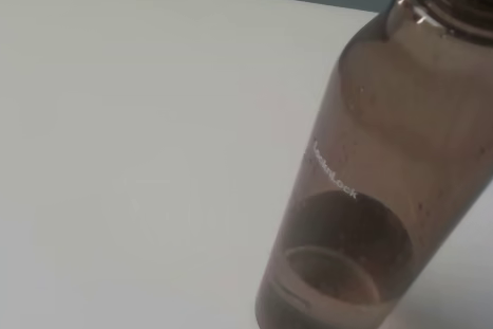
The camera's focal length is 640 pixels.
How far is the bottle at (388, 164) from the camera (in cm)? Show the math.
Actual size ≈ 6.0 cm
Endpoints: (311, 139), (478, 195)
Size in pixels = √((478 − 311)² + (195 − 139)²) = 176 px
Distance from the camera = focal length × actual size / size in pixels = 640 × 6.0 / 176 = 21.8 cm
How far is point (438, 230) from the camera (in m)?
0.237
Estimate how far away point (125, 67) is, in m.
0.449
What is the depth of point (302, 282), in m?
0.280
